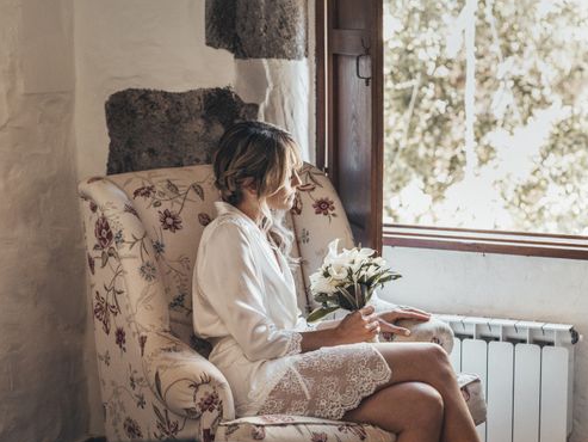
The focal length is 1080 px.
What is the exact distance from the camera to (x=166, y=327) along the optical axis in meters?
2.81

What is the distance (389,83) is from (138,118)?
1050 millimetres

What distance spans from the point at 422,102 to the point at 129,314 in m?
1.63

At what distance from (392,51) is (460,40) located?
0.26 m

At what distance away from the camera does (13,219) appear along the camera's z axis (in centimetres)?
321

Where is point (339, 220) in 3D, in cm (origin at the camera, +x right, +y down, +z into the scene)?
(14, 0, 331)

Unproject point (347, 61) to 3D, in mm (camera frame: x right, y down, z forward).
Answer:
(175, -520, 3524)

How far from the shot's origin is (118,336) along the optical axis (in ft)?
9.49

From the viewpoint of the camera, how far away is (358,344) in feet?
9.21

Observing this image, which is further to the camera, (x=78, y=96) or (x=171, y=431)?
(x=78, y=96)

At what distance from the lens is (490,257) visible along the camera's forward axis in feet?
12.2

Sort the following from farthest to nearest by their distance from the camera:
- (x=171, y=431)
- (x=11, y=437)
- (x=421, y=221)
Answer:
(x=421, y=221), (x=11, y=437), (x=171, y=431)

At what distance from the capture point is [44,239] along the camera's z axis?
3.34 meters

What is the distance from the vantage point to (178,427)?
8.81 feet

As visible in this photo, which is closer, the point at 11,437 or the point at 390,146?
the point at 11,437

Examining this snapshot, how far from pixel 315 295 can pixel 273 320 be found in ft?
0.63

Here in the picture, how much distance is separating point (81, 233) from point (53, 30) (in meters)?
0.65

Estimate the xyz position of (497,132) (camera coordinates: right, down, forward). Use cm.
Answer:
(74, -32, 388)

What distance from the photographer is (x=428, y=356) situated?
2.78 metres

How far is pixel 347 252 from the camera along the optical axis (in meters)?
3.03

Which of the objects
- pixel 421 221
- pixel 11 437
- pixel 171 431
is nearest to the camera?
pixel 171 431

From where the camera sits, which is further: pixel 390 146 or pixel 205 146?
pixel 390 146

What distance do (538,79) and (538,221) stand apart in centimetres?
51
